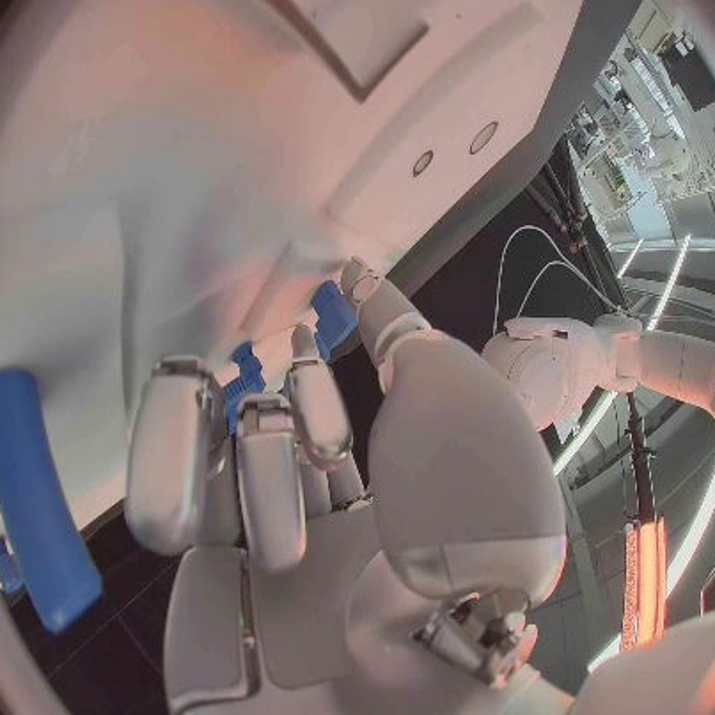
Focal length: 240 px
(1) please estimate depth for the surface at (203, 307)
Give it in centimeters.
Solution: 8.3
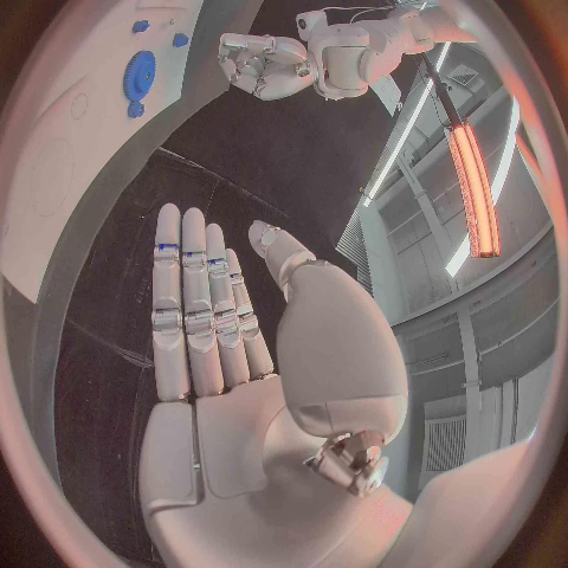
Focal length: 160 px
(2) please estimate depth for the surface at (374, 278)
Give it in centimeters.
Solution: 165.8
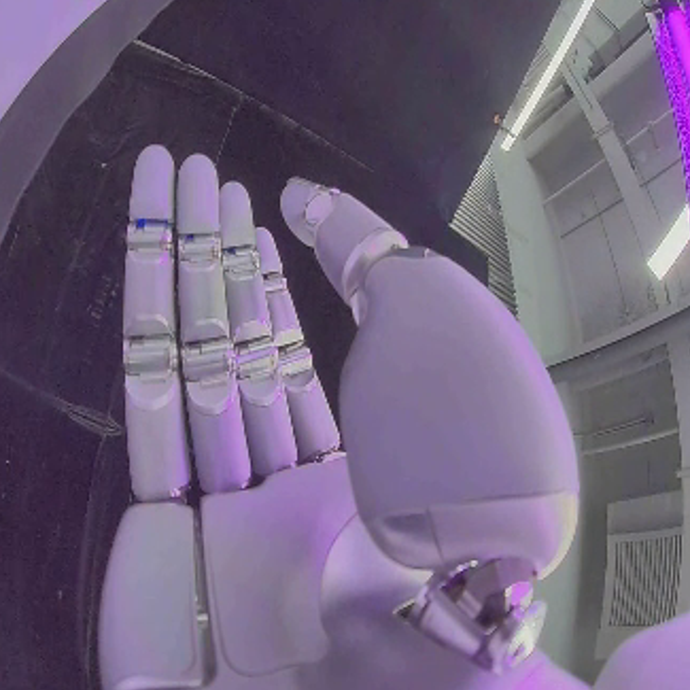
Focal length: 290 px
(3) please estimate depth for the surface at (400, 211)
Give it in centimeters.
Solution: 98.0
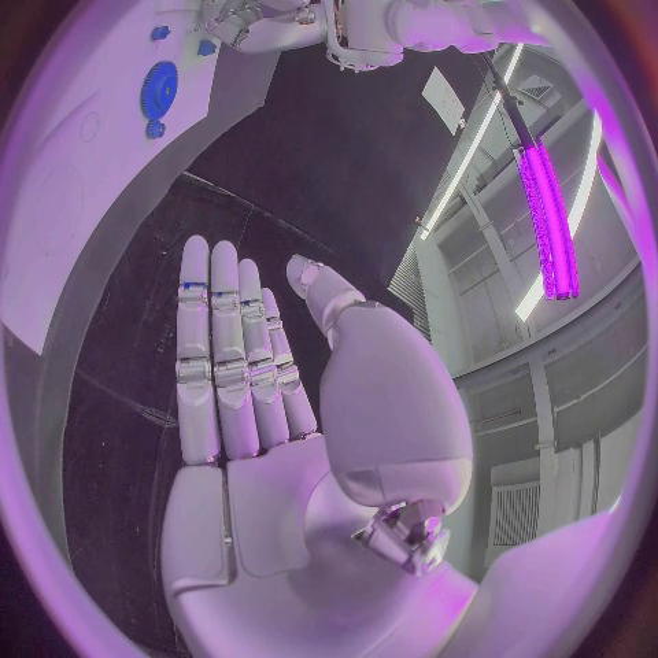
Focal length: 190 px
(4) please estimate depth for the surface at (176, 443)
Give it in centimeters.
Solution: 49.5
